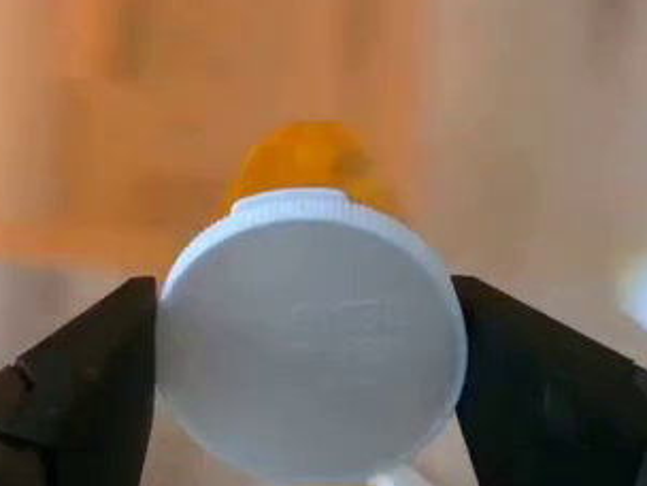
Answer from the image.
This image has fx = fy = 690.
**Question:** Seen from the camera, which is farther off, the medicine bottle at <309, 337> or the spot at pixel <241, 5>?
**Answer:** The spot at pixel <241, 5>.

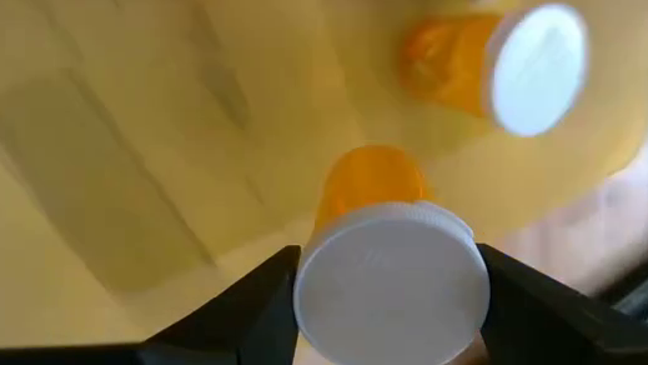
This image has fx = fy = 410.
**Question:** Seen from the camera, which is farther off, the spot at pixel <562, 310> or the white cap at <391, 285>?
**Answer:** The white cap at <391, 285>.

